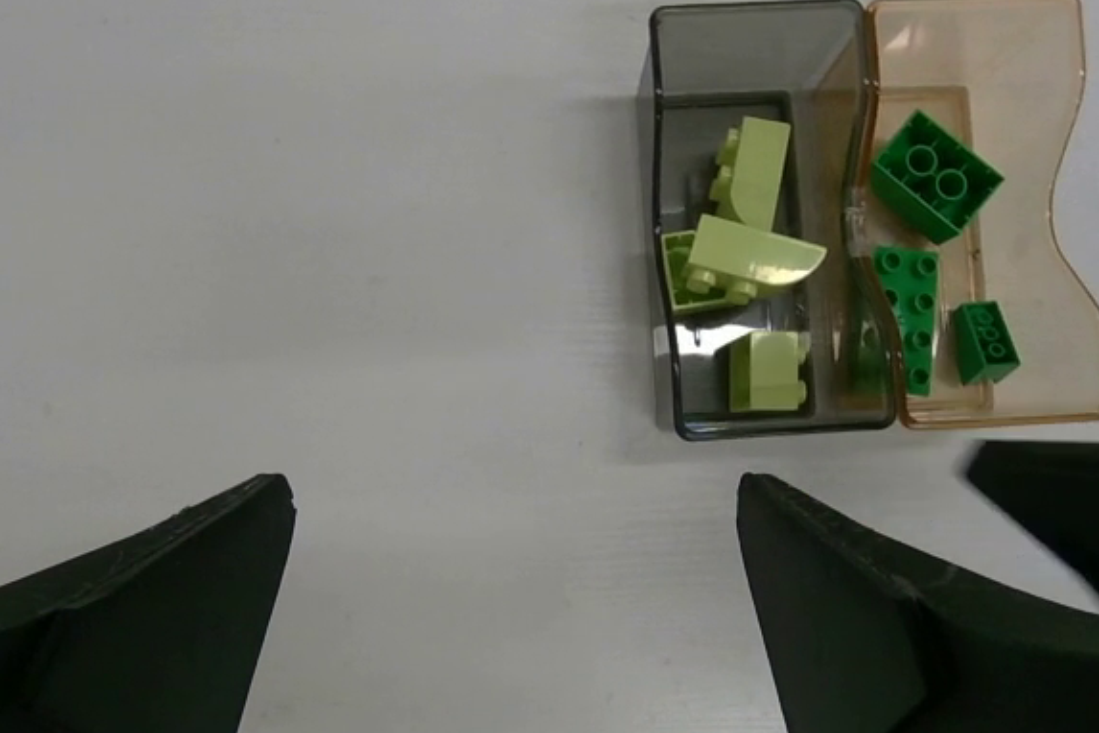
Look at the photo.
Prompt: Which side of the green lego seen at (931, 181), left or right from the camera's view, is nearer to the green brick seen at (745, 190) for a hand to reach in?
Response: left

Prompt: To bring the green brick seen at (745, 190) toward the green lego seen at (931, 181), should the gripper drag it rightward in the image?
Response: yes

